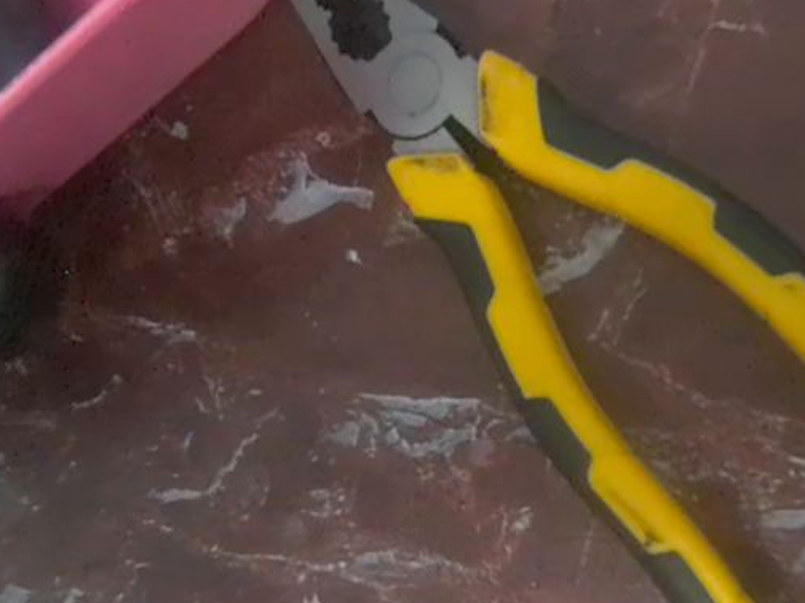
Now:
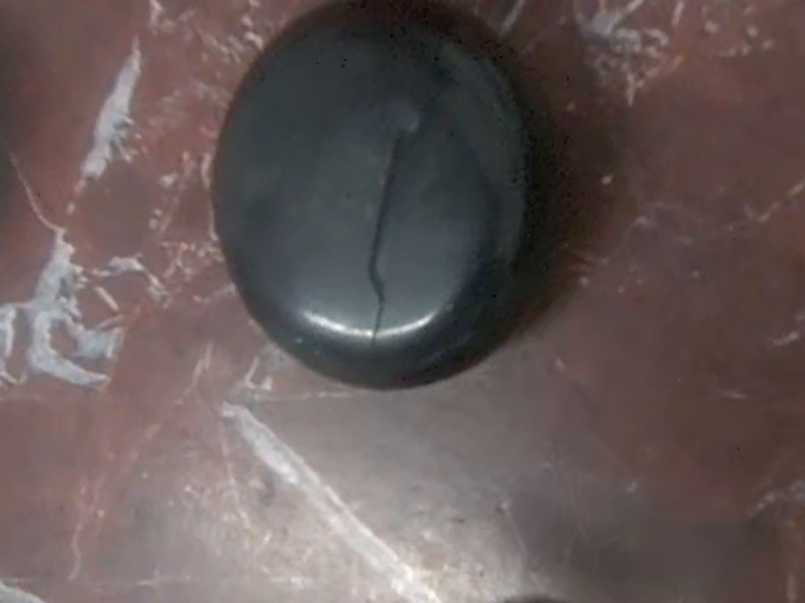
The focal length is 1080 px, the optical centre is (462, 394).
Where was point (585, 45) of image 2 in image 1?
out of view
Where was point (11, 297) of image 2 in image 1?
out of view
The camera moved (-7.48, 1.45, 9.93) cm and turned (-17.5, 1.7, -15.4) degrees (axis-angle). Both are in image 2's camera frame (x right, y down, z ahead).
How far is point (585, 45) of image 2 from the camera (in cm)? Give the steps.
Same point in image 1: out of view, so can't triangulate
Estimated depth ≈ 14.7 cm
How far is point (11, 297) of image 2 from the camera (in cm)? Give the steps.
Same point in image 1: out of view, so can't triangulate
Estimated depth ≈ 18.6 cm
